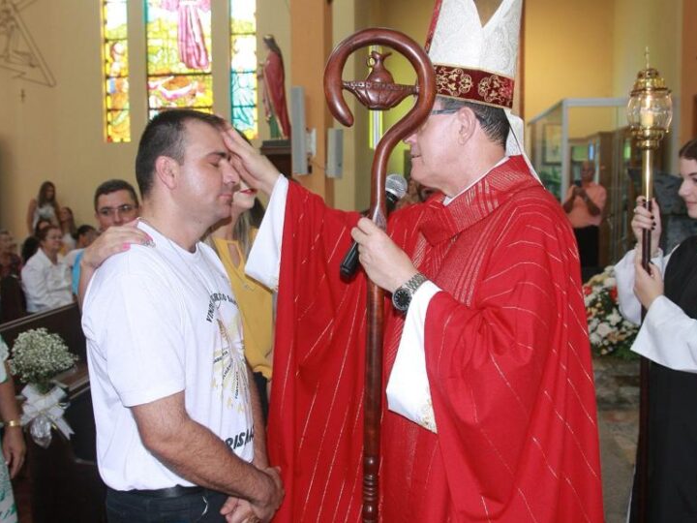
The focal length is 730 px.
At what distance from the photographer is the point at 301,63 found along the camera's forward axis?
821 cm

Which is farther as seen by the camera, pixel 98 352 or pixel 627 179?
pixel 627 179

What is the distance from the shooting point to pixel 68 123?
38.6 ft

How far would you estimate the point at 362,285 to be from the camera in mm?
2044

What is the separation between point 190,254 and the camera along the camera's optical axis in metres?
1.69

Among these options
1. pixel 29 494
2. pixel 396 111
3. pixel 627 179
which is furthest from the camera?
pixel 396 111

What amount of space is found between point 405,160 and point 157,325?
10042mm

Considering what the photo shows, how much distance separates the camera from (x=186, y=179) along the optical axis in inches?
64.8

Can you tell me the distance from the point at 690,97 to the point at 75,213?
360 inches

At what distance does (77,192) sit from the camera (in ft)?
38.8

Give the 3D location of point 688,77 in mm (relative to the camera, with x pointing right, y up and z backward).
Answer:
(3746, 2020, -8069)

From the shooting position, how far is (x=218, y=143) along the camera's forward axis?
1.71 m

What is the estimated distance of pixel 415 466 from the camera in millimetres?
1737

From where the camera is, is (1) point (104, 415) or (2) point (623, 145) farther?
(2) point (623, 145)

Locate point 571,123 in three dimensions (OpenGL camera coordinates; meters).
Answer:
(2.78, 1.72, -9.13)

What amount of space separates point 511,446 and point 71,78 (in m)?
11.8

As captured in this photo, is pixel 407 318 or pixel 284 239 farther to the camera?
pixel 284 239

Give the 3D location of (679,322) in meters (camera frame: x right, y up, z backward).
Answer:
(1.01, -0.19, -2.24)

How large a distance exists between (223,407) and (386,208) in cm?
58

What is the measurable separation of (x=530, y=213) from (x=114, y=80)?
11431 millimetres

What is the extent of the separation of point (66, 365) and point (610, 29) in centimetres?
1208

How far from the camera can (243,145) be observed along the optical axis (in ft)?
5.89

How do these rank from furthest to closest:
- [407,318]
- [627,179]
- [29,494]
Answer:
[627,179] > [29,494] > [407,318]
